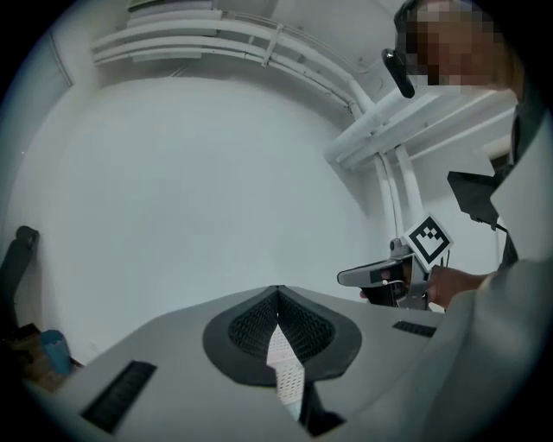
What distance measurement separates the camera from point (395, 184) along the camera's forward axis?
0.73 metres

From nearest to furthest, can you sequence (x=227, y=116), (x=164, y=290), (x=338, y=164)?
(x=164, y=290), (x=227, y=116), (x=338, y=164)

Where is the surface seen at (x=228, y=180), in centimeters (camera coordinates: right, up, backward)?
(-24.9, 21.3, -63.6)

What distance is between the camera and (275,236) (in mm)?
680

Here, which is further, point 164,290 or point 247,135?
point 247,135

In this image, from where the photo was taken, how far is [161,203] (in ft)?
1.61

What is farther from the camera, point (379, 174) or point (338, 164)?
point (338, 164)

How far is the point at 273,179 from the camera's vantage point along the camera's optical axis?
2.426 ft

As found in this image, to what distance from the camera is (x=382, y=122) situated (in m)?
0.54

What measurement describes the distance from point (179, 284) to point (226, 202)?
1.445 feet

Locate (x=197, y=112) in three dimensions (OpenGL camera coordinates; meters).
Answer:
(-0.519, 0.718, -0.627)

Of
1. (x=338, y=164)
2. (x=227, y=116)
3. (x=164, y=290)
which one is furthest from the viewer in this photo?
(x=338, y=164)

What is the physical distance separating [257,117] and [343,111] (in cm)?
126.1

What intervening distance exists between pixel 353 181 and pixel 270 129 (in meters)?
0.85

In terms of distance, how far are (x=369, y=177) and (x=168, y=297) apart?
1.70 m

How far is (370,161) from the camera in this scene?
3.038 ft

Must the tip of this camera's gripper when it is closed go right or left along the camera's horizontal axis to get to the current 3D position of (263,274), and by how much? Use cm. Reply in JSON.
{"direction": "left", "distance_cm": 7.5}

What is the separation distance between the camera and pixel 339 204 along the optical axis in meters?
0.93

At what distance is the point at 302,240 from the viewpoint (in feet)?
2.43

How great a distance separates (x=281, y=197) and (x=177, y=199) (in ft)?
1.77

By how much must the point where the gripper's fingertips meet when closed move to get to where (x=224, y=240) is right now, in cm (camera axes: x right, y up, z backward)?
(-25.1, -3.3, -46.7)

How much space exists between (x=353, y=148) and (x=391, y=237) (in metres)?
0.72

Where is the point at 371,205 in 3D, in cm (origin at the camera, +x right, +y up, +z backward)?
(86.7, 14.7, -104.4)

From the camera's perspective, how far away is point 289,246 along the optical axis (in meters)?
0.70

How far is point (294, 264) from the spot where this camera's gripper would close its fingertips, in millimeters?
616

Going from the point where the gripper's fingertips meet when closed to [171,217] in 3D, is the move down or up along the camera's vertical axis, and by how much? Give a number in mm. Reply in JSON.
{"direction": "up", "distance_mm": 71}
